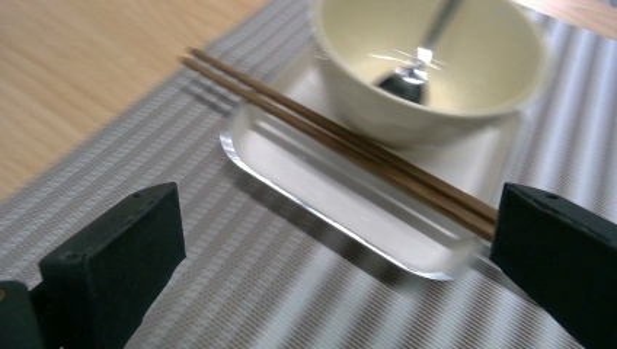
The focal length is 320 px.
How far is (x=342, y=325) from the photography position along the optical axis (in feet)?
0.492

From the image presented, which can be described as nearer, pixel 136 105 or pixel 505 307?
pixel 505 307

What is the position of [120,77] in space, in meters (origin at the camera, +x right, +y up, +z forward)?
(-0.129, 0.066, 0.217)

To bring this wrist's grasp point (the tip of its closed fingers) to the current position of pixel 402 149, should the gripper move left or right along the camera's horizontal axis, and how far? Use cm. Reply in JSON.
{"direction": "right", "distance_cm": 4.2}

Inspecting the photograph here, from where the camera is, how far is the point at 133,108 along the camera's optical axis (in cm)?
20.4

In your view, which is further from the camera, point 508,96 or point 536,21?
point 536,21

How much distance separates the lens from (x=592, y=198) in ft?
0.647

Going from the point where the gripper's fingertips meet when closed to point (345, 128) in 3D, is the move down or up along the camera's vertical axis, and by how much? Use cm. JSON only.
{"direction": "up", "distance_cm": 3.2}

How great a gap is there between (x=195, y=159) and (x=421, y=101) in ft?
0.449

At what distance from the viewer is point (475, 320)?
156mm

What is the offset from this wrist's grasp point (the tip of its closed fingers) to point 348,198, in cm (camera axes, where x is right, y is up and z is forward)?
(1.4, -0.8, 6.9)

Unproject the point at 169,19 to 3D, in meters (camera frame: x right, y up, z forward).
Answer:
(-0.110, 0.123, 0.250)

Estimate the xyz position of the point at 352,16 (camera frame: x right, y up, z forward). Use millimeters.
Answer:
(28, 98, 196)

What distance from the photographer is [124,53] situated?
0.229 meters

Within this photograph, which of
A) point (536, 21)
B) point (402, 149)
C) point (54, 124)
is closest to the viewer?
point (402, 149)

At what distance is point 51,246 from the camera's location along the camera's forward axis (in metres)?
0.158

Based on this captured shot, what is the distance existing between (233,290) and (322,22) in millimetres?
143

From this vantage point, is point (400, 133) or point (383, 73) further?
point (383, 73)

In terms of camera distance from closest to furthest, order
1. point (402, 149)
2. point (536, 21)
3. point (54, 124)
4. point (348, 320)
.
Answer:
point (348, 320) → point (402, 149) → point (54, 124) → point (536, 21)

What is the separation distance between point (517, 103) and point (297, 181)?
0.114 meters

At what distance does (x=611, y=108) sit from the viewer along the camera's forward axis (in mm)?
240

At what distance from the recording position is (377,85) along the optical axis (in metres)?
0.197

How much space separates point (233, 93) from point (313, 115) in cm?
6.7

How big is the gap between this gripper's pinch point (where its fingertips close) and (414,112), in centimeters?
5.4

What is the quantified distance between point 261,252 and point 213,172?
56 mm

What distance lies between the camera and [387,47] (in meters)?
0.219

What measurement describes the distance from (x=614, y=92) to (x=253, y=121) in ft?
0.927
